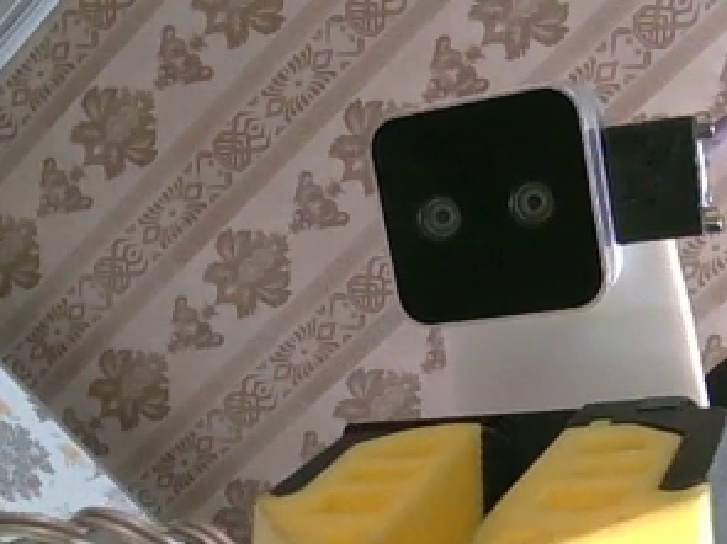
The 3D distance between the spot at column 688, row 92 and the spot at column 139, row 259 comes to 41.2 centimetres.
The real-world distance between the spot at column 292, row 193 and the spot at column 309, row 3 is approximately 13.2 centimetres.
The direct distance between the spot at column 661, row 262 and the spot at column 232, row 92 works out to 55.2 centimetres.
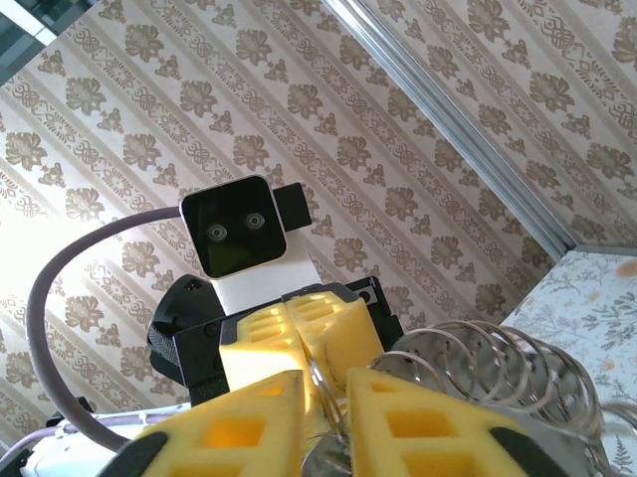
The 3D distance between the spot at column 110, row 349 and the spot at column 70, row 145 comes to 37.6 centimetres.
The real-world distance between the spot at column 547, row 17 and the spot at column 94, row 461 is approximately 65.5 centimetres.
The direct distance between the spot at column 55, row 148 and the spot at column 310, row 189 works out to 46.0 centimetres.
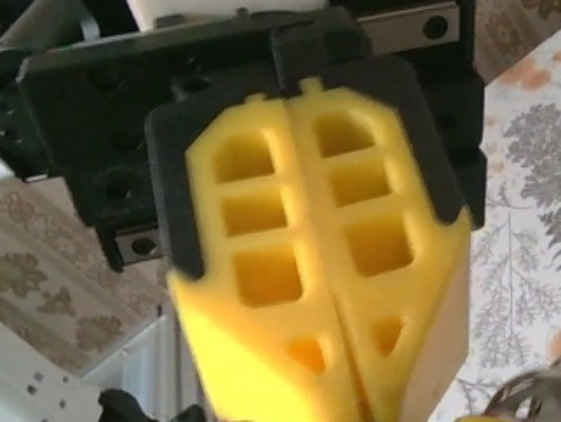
The 3D distance between the spot at column 94, row 224 and the spot at column 476, row 342 comes to 42.0 centimetres.
The real-world distance between the spot at column 67, row 239 and the spot at column 506, row 67 is approximately 57.0 centimetres.
The direct distance between the spot at column 171, row 208 and the spot at column 269, row 213 works out to 1.6 centimetres.
